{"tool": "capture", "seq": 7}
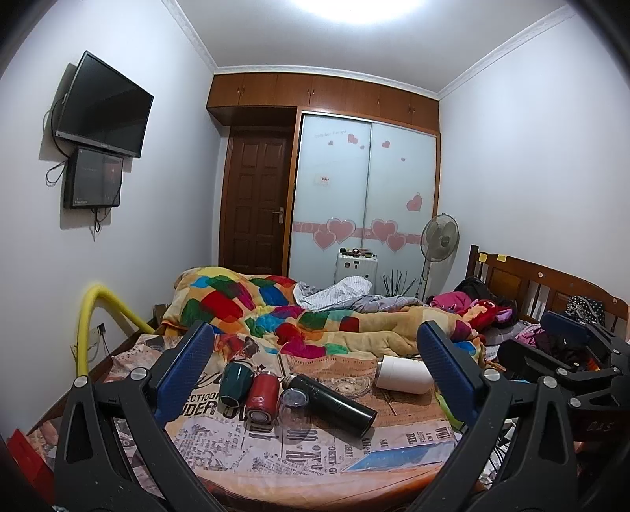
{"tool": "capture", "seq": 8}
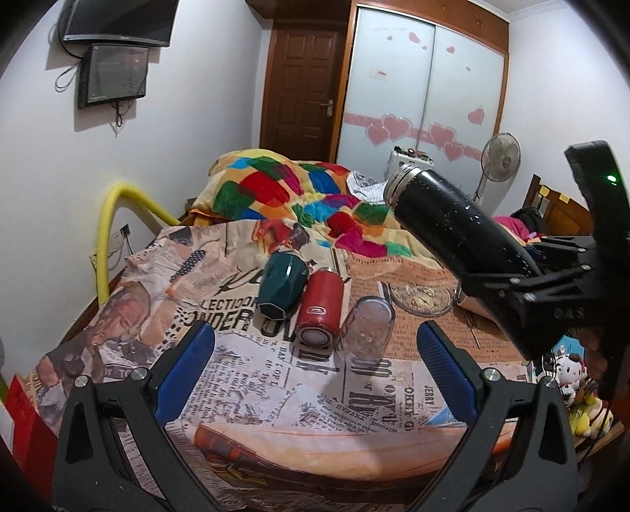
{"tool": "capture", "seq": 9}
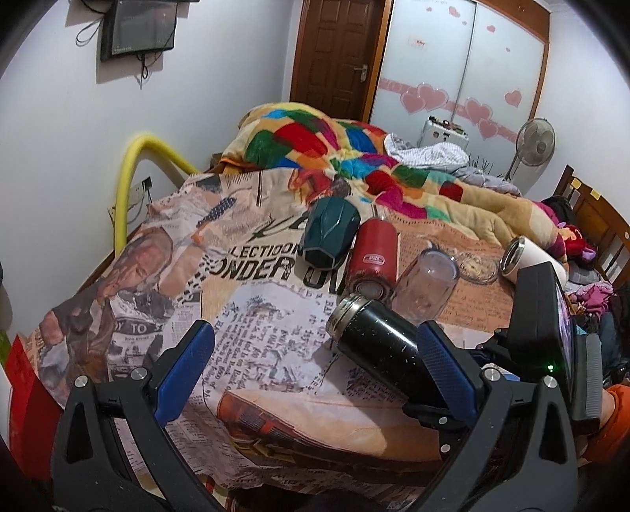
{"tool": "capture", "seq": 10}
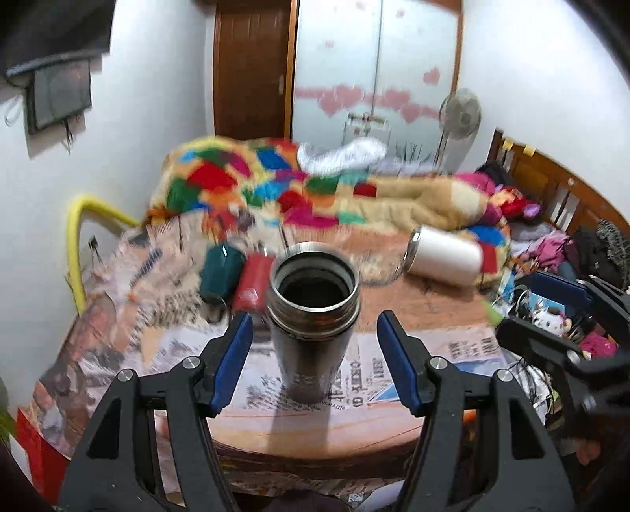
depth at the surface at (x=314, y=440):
0.220 m.
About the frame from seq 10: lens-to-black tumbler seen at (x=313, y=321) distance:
0.128 m.
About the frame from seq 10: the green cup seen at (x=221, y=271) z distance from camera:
0.341 m.
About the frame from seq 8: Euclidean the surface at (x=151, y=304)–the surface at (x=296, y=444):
0.368 m.
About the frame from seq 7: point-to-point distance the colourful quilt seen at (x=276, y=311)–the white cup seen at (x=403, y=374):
0.722 m.
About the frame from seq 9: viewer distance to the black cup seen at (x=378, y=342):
0.186 m.
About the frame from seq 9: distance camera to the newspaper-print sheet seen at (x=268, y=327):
0.258 m.
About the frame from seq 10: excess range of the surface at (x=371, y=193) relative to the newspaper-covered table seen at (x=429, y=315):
0.458 m.
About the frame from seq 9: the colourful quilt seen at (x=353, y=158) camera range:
0.863 m.
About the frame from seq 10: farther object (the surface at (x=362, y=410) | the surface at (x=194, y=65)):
The surface at (x=194, y=65).
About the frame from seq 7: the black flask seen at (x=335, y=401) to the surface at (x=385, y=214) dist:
2.176 m.
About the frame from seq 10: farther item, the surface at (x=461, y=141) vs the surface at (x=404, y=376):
The surface at (x=461, y=141).
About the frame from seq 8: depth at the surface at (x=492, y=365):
0.292 m.
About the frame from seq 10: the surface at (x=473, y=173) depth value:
1.255 m.
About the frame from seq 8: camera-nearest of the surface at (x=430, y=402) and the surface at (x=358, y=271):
The surface at (x=430, y=402).
